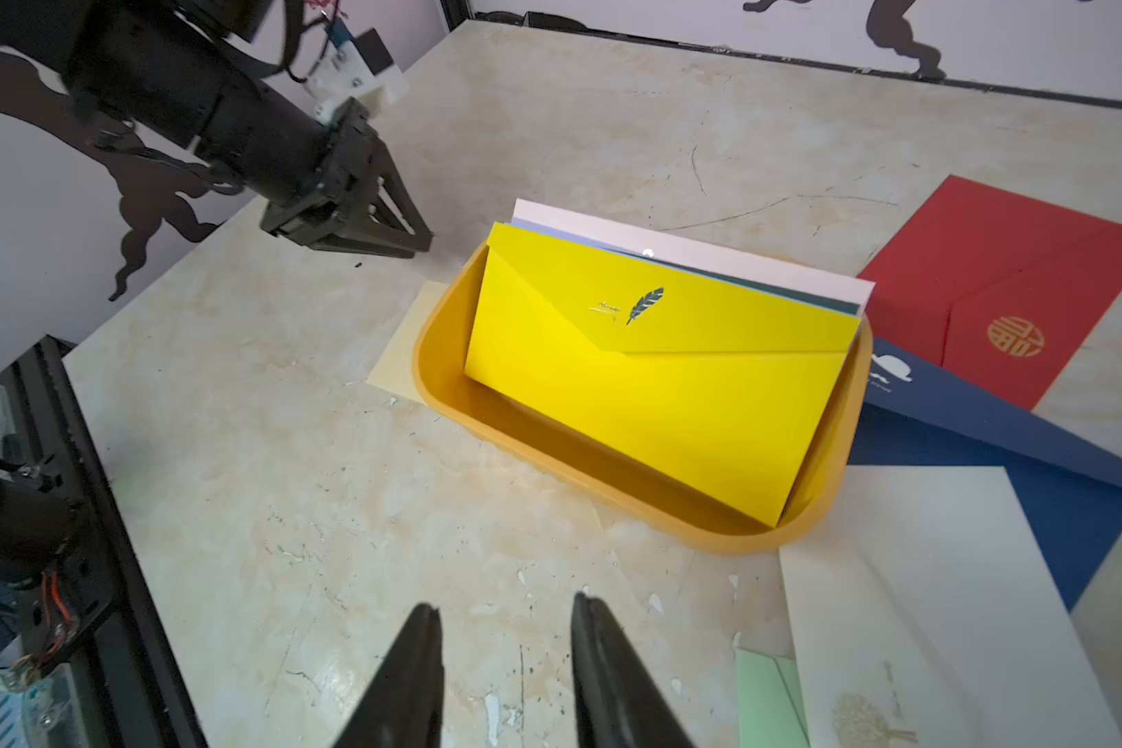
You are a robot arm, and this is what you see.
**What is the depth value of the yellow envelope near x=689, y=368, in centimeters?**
26.1 cm

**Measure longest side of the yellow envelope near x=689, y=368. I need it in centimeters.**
21.7 cm

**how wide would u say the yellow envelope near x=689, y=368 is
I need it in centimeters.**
10.8 cm

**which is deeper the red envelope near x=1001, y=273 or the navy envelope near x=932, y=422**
the red envelope

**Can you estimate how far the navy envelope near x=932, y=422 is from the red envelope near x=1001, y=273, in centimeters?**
12.9 cm

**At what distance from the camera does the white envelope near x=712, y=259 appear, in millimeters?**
270 mm

